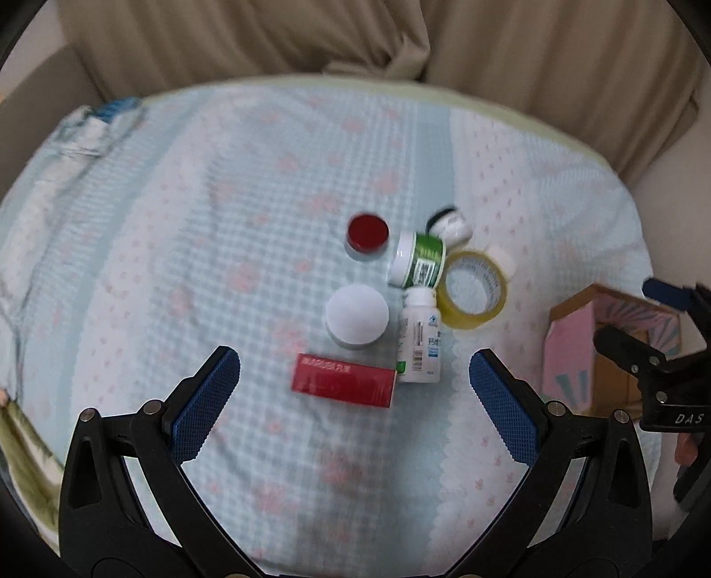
### Against the yellow tape roll, is the red box at (343, 386) positioned right or left in this shot?
left

### The yellow tape roll is the target. Which way does the white-lidded jar at (356, 316) have to move in the image to reach it, right or left?
right

### Is the white-lidded jar at (356, 316) narrower than 3 cm or not? (Y/N)
N

### If the small white jar at (449, 223) were slid to the white-lidded jar at (356, 316), which way would it move in the image, down or up?
down

### Express, in the camera's frame, the shift needed to bring the yellow tape roll at (472, 289) to the location of the red-lidded jar at (367, 231): left/right, up/down, forward/back. No need to be exact.
13 cm left, then 7 cm up, then 1 cm back

